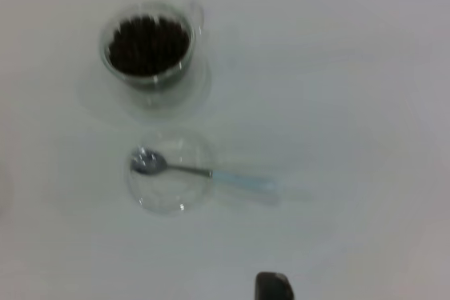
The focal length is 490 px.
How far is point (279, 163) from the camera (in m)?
0.45
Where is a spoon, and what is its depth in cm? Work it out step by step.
Position in the image: (146, 162)
Opposite edges: (130, 157), (260, 191)
Size in the image = √((260 - 130)² + (191 - 157)²) = 134 px
Actual size ≈ 12.8 cm
Distance from the camera = focal length × actual size / size in the image = 490 × 12.8 / 134 = 46.8 cm
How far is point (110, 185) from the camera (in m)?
0.46
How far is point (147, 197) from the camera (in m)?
0.45
